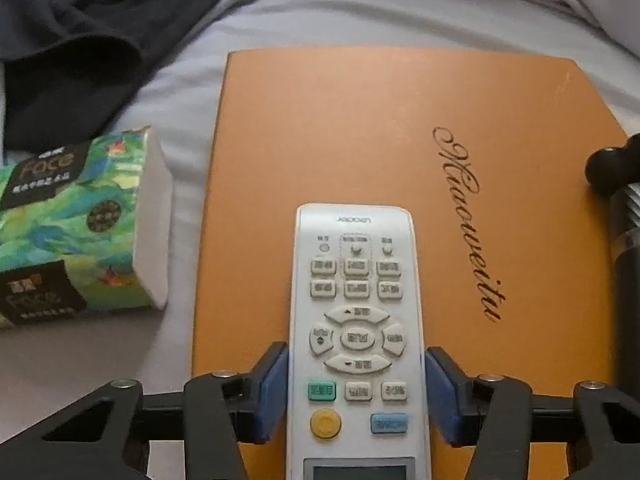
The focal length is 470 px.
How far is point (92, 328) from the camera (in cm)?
19.9
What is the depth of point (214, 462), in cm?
6.4
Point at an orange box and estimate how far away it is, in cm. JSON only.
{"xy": [480, 143], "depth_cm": 21.7}
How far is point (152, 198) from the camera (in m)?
0.208
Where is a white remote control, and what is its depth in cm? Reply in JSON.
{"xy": [356, 399], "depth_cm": 11.5}
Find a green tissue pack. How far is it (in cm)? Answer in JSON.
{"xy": [65, 231], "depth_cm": 17.5}
